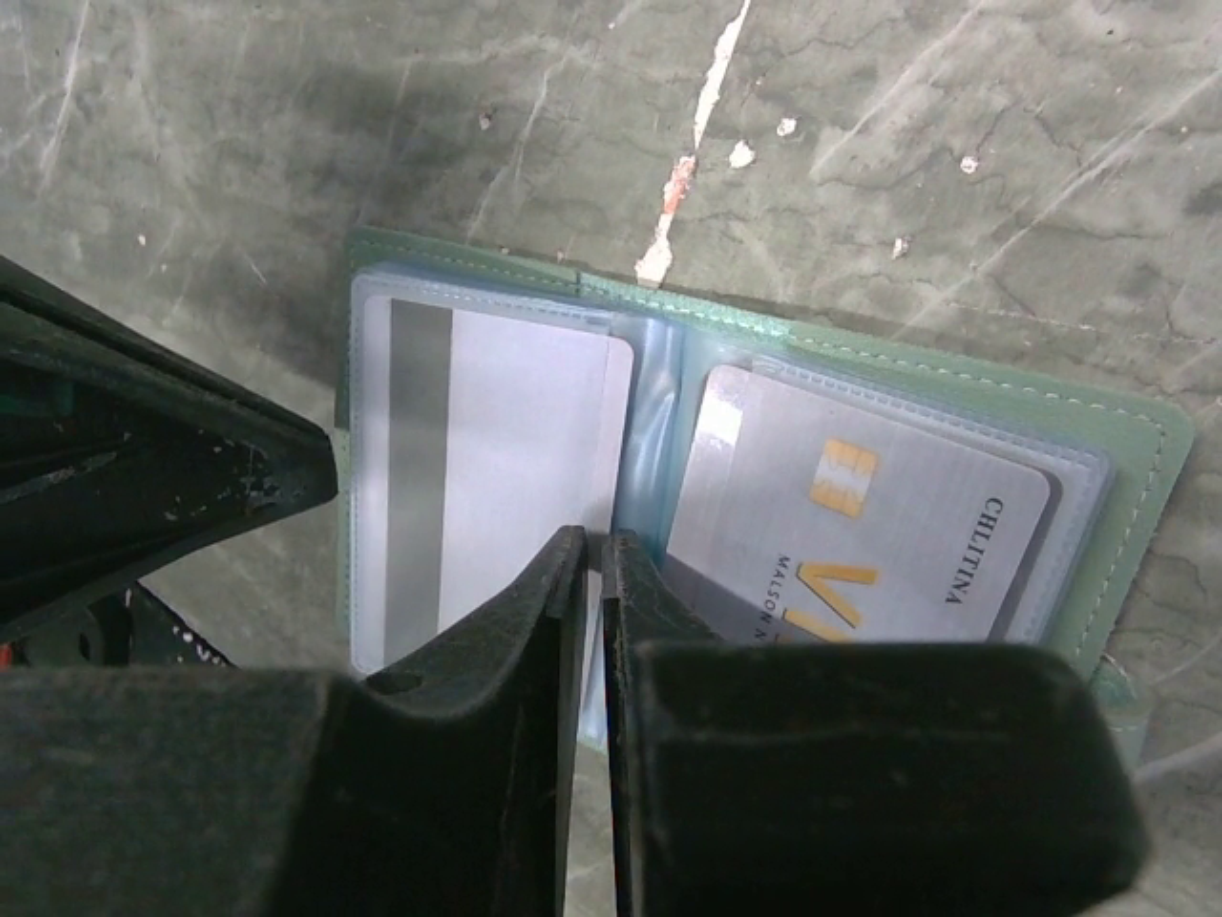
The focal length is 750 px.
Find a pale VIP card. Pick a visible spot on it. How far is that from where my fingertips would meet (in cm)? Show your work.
Where the fingertips would meet: at (609, 538), depth ~ 14.9 cm
Pale VIP card: at (833, 524), depth ~ 12.0 cm
Ahead = object depth - fingertip depth = 12.0 - 14.9 = -2.9 cm
Right of the fingertips ~ 3.6 cm
Down from the fingertips ~ -0.5 cm
Total distance = sqrt(ahead**2 + right**2 + down**2) = sqrt((-2.9)**2 + 3.6**2 + (-0.5)**2) = 4.6 cm
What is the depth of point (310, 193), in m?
0.174
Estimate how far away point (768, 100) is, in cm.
12.2
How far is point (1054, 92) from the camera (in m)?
0.104
